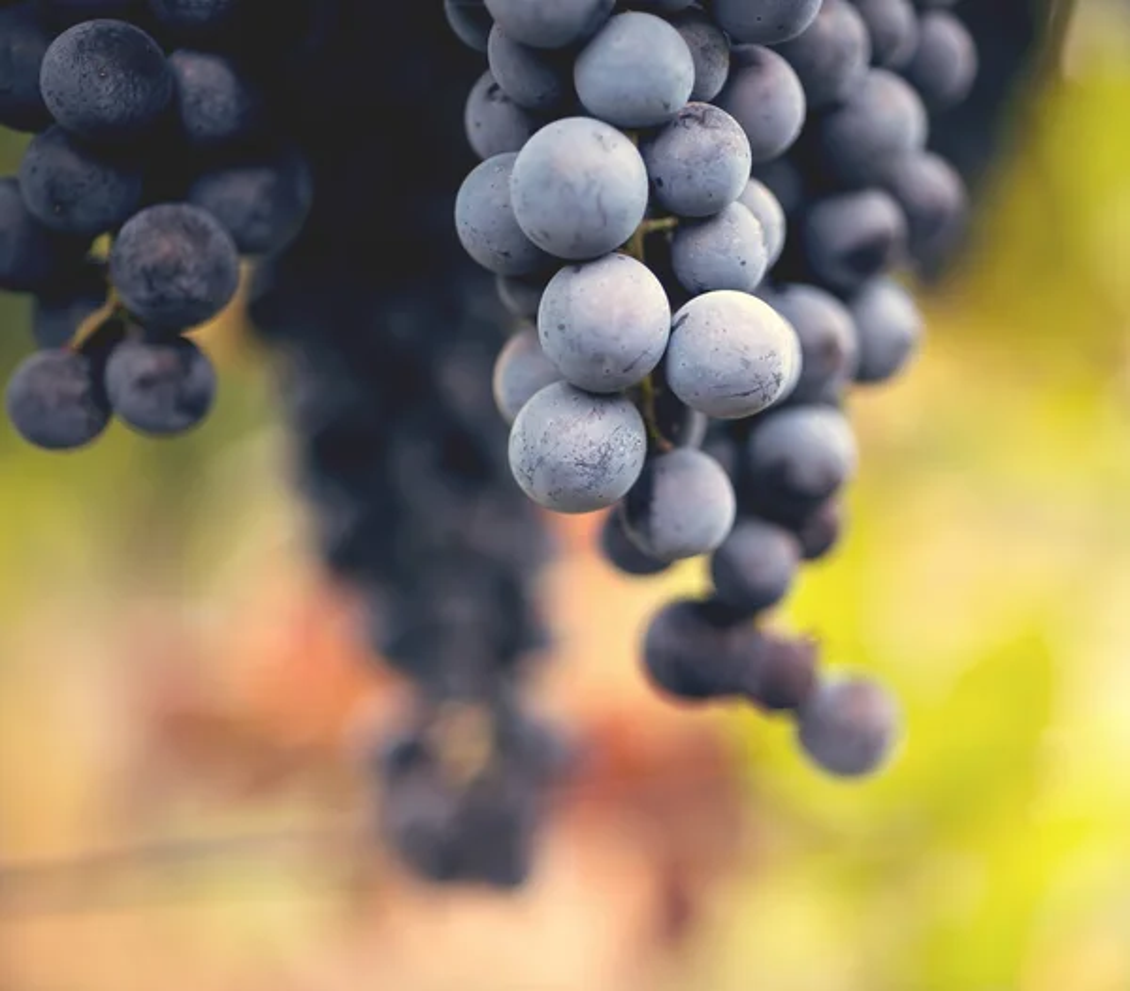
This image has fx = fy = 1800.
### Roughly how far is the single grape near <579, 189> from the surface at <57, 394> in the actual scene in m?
0.078 m

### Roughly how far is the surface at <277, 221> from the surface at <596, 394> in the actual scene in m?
0.054 m

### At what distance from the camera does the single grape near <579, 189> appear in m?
0.187 m

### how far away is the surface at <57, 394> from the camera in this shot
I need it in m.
0.226 m

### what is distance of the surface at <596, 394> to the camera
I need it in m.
0.201 m

